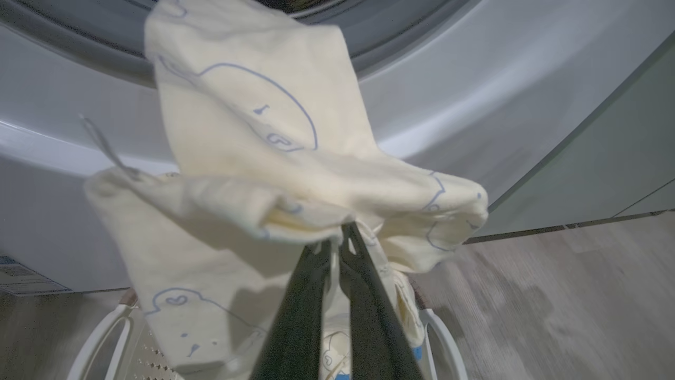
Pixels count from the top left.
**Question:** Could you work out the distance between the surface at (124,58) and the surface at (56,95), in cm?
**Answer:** 4.8cm

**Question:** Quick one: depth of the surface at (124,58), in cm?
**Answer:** About 14.5cm.

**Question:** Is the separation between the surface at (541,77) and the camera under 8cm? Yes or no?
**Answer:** No.

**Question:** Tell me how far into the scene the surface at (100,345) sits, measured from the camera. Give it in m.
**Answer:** It's roughly 0.209m from the lens.

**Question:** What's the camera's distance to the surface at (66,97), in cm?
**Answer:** 14.7cm, roughly.

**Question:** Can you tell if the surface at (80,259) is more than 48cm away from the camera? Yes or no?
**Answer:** No.

